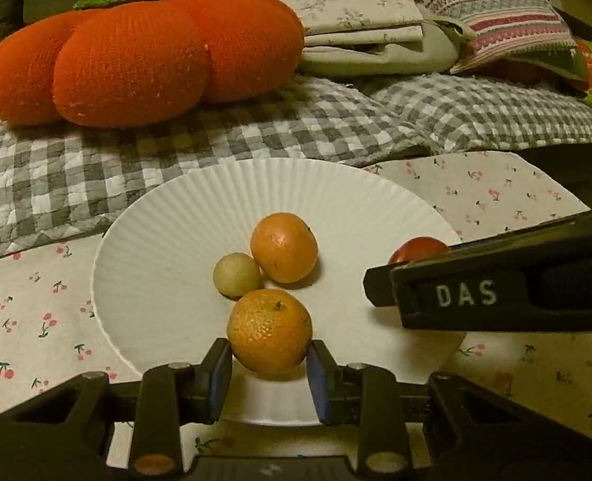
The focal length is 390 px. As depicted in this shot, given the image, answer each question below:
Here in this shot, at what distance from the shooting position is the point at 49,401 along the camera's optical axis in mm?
74

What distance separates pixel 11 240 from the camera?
24.2cm

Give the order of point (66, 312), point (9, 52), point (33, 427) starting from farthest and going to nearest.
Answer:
point (9, 52) → point (66, 312) → point (33, 427)

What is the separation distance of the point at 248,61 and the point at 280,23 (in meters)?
0.06

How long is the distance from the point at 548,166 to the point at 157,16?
56.9 cm

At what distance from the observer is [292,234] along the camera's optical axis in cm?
22.5

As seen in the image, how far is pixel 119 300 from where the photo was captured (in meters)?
0.18

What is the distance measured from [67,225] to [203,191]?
0.11 meters

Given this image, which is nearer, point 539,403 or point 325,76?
point 539,403

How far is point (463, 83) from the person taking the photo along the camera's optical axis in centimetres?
50.8

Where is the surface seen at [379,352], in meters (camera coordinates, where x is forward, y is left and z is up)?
(0.181, -0.041, -0.053)

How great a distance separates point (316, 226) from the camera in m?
0.27

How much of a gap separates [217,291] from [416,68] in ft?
1.50

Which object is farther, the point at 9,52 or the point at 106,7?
the point at 106,7

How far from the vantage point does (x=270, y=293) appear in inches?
6.00

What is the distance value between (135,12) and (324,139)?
0.20m

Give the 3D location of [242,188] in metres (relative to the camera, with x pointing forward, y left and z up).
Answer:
(0.279, 0.038, 0.038)

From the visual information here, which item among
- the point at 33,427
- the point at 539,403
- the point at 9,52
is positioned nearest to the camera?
the point at 33,427

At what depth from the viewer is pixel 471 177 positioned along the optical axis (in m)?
0.36

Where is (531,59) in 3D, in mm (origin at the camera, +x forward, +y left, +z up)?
(544, -414, 316)

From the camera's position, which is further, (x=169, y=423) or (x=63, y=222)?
(x=63, y=222)

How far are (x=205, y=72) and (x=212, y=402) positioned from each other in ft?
0.86

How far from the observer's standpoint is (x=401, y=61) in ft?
1.64
